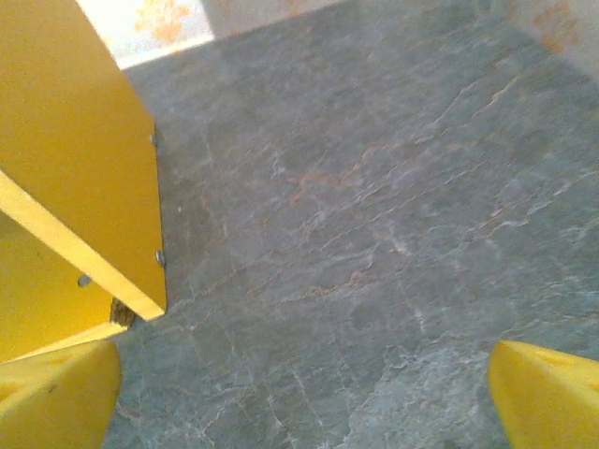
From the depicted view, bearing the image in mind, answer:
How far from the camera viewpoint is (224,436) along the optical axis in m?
0.155

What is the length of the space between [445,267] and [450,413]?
6.7 centimetres

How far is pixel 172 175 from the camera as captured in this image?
0.274 metres

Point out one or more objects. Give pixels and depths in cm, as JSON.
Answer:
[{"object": "panel", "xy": [76, 159], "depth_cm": 16.7}]

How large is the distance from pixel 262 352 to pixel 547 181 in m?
0.179

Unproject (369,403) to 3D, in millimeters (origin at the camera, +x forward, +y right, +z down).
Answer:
(151, 27, 76)

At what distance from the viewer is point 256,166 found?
0.260 meters

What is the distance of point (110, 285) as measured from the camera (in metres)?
0.171

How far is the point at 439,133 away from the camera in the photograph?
0.242 meters

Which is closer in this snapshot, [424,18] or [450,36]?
[450,36]

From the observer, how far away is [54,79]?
17.5cm

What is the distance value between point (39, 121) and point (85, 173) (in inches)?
1.15

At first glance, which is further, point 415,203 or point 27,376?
point 415,203

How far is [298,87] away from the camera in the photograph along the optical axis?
1.026 ft

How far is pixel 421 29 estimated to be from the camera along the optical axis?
333 mm

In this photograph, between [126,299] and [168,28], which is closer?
[126,299]

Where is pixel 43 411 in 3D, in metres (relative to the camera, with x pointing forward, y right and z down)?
(0.068, -0.048, 0.035)

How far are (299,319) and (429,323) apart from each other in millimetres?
61
